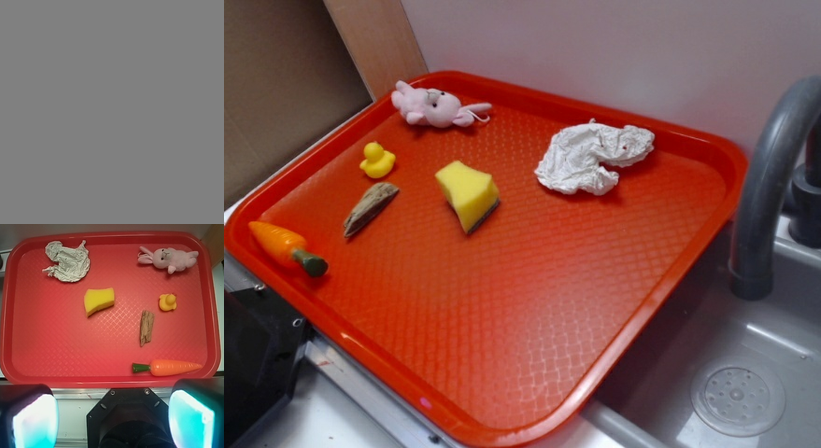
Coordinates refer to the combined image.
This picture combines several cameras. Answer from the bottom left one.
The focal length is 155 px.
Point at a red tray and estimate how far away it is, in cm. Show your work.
Pixel: (107, 368)
Edges: (2, 310), (215, 308)
Apparent span = √((215 - 2)² + (310 - 308)²) = 213 px
Actual span ≈ 41.1 cm
Depth = focal length · actual span / apparent span = 155 · 41.1 / 213 = 29.9 cm
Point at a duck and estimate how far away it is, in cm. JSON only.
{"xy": [167, 302], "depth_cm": 28.2}
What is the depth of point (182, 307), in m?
0.297
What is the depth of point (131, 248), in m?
0.315
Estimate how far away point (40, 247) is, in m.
0.320
